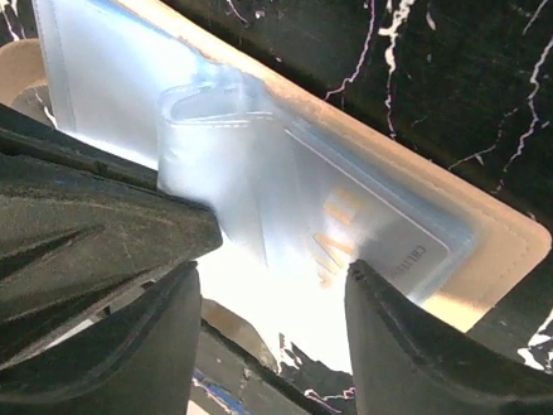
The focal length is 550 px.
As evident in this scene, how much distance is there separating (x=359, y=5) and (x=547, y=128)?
4.2 cm

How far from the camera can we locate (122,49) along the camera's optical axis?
152 mm

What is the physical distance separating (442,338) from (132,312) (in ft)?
0.181

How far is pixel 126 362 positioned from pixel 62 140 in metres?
0.082

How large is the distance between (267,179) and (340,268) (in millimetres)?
33

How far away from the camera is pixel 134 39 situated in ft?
0.481

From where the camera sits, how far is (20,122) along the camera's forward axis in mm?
137

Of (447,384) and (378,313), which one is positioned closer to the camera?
(447,384)

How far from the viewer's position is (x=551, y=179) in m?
0.106

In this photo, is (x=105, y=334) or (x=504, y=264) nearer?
(x=105, y=334)

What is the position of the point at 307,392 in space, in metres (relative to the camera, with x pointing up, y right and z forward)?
(-0.086, 0.015, 0.256)

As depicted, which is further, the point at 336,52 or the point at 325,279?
the point at 325,279

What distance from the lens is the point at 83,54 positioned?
0.165m

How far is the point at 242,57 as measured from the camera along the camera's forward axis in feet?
0.438

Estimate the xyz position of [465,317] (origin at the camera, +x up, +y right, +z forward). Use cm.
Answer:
(-2.9, 4.9, 14.2)

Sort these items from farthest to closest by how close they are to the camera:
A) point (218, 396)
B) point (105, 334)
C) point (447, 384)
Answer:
point (218, 396) → point (105, 334) → point (447, 384)

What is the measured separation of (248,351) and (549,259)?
185 mm

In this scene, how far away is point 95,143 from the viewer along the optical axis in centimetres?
19.3

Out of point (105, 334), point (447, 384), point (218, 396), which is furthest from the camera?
point (218, 396)

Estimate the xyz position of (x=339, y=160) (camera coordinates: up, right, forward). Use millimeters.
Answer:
(11, 15, 130)

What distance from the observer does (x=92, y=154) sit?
0.145 meters

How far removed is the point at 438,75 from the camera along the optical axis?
106 mm

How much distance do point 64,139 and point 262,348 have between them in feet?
0.505
